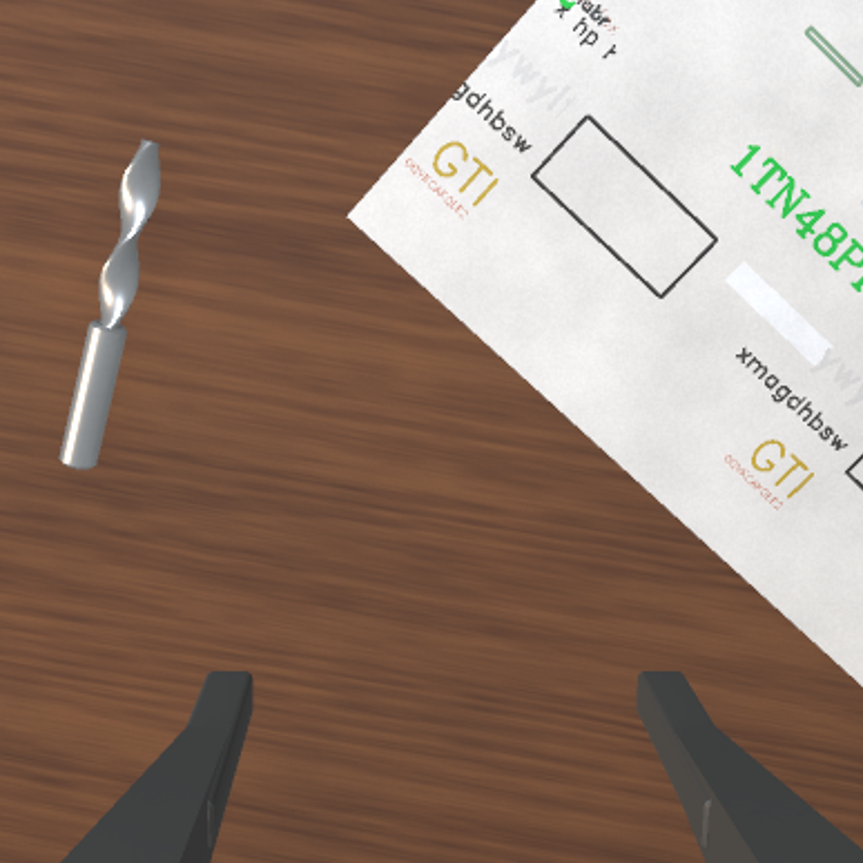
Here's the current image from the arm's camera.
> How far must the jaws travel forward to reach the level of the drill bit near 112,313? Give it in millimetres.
78 mm
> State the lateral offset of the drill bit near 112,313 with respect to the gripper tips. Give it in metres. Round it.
left by 0.08 m
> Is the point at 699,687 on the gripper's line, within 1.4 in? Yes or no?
no
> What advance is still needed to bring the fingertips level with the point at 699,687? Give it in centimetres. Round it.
8 cm
